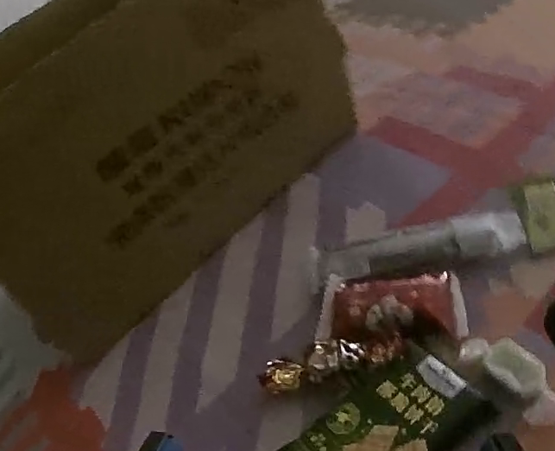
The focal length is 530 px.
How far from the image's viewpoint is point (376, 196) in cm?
30.2

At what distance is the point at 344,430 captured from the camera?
195 millimetres

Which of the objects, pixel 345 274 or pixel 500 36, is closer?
pixel 345 274

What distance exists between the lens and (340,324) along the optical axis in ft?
0.751

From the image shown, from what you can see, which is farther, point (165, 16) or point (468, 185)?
point (468, 185)

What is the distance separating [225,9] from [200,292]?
0.495ft

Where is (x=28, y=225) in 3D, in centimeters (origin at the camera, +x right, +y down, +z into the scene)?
(-11.3, -0.3, 22.2)

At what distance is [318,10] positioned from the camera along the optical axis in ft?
0.938

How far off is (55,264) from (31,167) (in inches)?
2.00

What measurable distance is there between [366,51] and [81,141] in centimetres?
28.9

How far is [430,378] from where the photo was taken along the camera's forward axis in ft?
0.649

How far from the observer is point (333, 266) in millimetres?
253

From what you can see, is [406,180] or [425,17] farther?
[425,17]

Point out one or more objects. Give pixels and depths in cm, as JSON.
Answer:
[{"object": "light green packet", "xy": [549, 213], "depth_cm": 24.0}, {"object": "open cardboard box", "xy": [139, 134], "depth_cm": 24.5}, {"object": "pale wrapped candy", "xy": [510, 373], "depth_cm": 18.9}, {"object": "grey-white stick pack", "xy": [428, 242], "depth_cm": 24.6}, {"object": "red packet", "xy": [395, 304], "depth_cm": 22.1}]

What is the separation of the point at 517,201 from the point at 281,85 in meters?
0.143

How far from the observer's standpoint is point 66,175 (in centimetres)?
22.7

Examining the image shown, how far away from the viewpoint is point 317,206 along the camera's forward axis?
310mm

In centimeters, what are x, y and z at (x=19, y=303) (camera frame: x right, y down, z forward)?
(-12.5, 3.3, 23.2)
